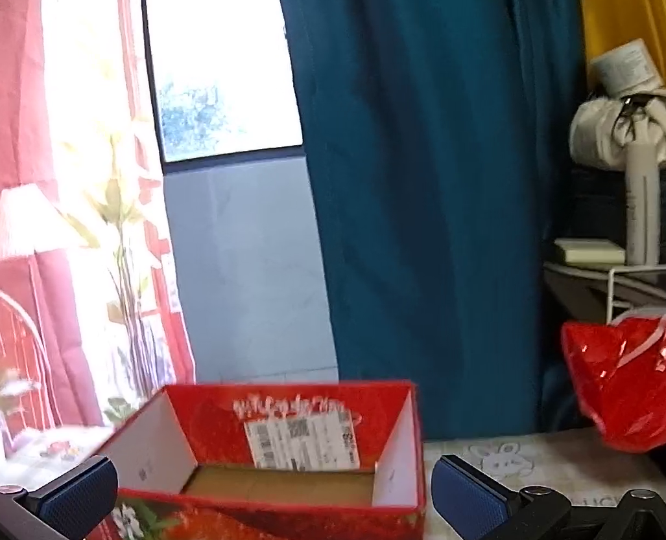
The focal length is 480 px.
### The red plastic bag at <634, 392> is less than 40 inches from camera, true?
Yep.

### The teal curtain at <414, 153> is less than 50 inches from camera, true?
Yep.

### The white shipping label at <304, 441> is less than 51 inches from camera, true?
Yep.

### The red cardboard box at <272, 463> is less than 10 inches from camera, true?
Nope.

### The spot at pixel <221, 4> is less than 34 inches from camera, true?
Nope.

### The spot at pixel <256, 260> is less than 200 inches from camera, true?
Yep.

